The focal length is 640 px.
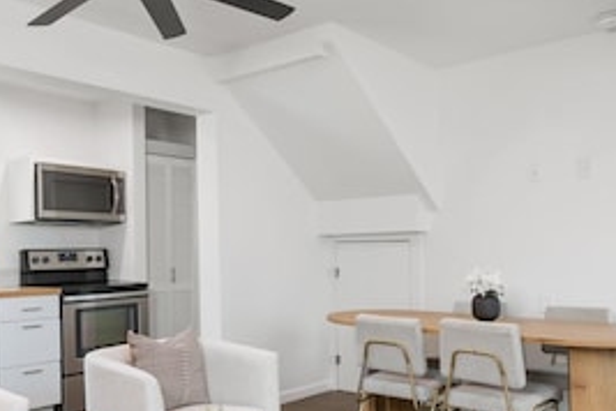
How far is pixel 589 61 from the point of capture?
4465 millimetres

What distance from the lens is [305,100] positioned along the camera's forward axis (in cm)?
464

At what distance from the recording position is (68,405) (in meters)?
4.36

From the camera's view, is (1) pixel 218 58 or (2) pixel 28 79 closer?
(2) pixel 28 79

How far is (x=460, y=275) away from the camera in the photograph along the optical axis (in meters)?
4.87

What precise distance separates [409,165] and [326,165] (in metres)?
0.70

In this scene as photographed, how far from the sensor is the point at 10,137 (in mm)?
4752

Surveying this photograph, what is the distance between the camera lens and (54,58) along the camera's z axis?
3711 millimetres

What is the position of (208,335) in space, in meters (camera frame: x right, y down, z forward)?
(-0.74, 0.97, 4.63)

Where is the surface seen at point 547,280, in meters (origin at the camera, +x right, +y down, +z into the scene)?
(1.63, 0.54, 4.50)

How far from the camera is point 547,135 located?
4597 mm

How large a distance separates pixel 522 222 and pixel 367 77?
4.91ft

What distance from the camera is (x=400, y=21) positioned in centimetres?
415

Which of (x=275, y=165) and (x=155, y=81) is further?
(x=275, y=165)

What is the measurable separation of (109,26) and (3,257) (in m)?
1.90

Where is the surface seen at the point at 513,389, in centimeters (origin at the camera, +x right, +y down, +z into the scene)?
(99, 90, 313)

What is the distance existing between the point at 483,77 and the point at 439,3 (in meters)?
1.19

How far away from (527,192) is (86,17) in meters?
3.13

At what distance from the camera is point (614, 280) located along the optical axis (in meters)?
4.24

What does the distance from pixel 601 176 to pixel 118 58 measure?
126 inches

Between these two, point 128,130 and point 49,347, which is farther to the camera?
point 128,130
